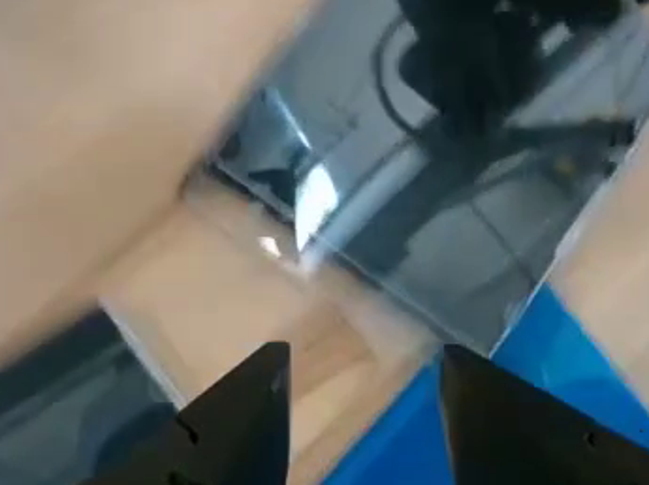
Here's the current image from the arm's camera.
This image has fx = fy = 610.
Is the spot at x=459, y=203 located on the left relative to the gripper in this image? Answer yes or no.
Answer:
No
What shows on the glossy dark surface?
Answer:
Dark reflections and bright glare
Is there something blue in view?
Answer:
Yes, there is a flat blue item in view.
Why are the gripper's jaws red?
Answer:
They're black, not red.
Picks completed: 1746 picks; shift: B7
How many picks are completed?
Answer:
1746 picks
